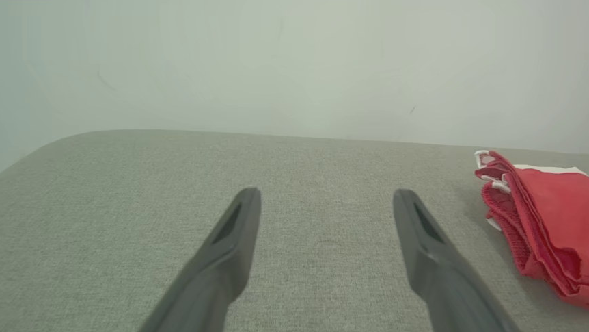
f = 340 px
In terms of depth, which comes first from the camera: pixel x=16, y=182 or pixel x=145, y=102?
pixel x=16, y=182
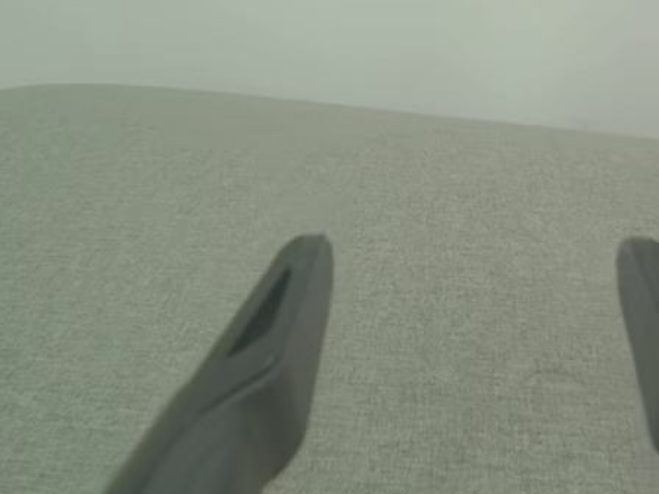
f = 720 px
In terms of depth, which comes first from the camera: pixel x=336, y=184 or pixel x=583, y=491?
pixel x=583, y=491
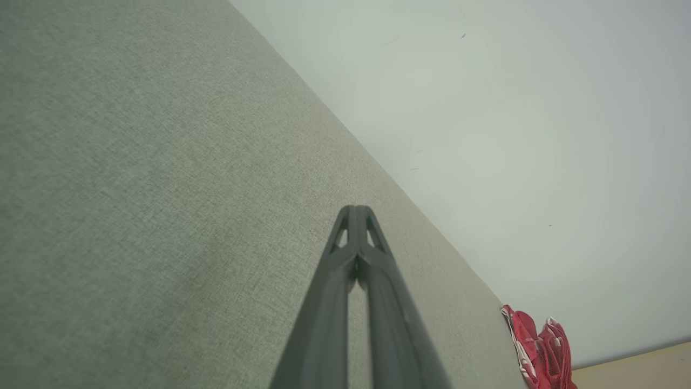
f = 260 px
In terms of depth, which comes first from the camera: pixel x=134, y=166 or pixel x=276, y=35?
pixel x=134, y=166
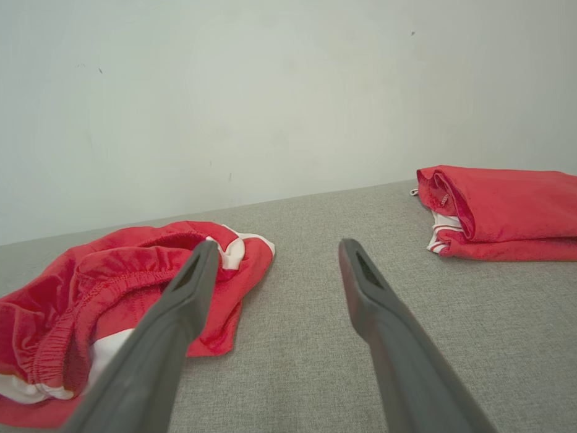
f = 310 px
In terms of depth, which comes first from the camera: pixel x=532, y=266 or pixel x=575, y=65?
pixel x=532, y=266
